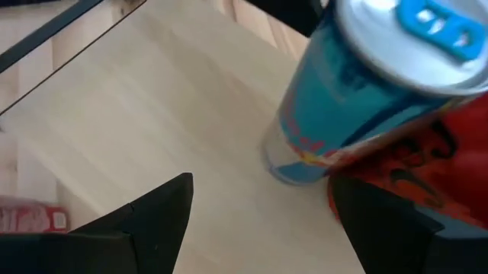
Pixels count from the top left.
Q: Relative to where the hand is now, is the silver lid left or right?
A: Right
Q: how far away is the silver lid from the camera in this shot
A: 0.07 metres
